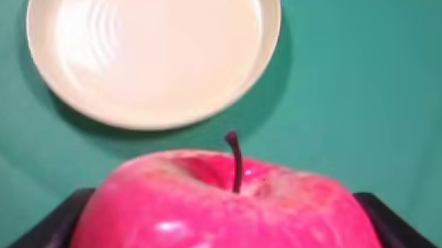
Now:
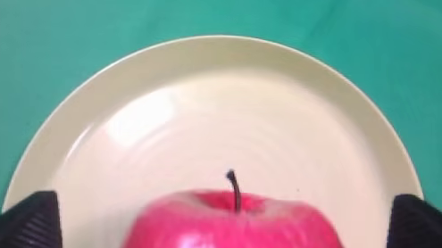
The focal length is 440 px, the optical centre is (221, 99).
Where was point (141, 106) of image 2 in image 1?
out of view
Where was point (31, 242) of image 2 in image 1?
on the gripper
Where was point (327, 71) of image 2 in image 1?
out of view
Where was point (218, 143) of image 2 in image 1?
out of view
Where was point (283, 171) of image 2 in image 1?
[206, 1]
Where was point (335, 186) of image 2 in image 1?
[236, 8]
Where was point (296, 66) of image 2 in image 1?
out of view
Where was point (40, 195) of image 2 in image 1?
on the gripper
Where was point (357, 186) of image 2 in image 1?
[249, 8]
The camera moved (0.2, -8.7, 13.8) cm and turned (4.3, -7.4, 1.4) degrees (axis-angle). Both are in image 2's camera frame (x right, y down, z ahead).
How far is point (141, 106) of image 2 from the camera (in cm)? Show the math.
In image 1: out of view, so can't triangulate
Depth ≈ 23.5 cm
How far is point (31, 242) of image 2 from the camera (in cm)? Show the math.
In image 1: it moves with the camera, so can't triangulate
Depth ≈ 10.3 cm
